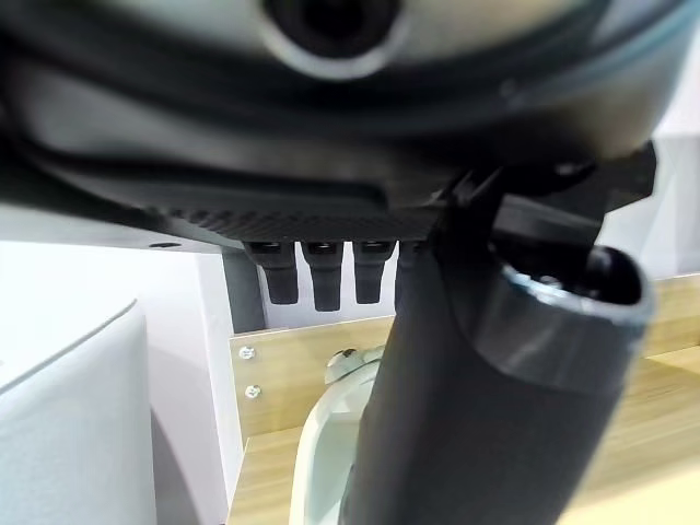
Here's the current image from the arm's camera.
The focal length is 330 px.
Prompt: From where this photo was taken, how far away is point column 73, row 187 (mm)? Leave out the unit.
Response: 59

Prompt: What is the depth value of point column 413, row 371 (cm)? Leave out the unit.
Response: 6.5

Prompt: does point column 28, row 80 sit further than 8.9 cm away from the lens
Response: No

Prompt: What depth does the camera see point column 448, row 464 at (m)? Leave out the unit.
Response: 0.064

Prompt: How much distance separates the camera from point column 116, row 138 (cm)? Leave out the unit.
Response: 5.2

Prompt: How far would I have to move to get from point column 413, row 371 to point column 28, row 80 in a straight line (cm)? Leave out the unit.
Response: 7.4

